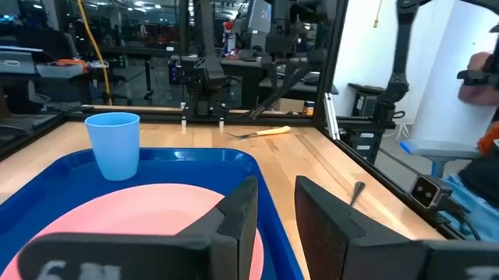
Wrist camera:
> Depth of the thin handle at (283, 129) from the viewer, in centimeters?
The thin handle at (283, 129) has a depth from the camera of 74.5 centimeters.
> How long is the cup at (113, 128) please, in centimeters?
In the real world, the longest dimension of the cup at (113, 128) is about 11.9 centimeters.
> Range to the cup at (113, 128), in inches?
The cup at (113, 128) lies at roughly 15.5 inches from the camera.
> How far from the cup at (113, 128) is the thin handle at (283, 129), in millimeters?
The actual distance between the thin handle at (283, 129) and the cup at (113, 128) is close to 469 millimeters.
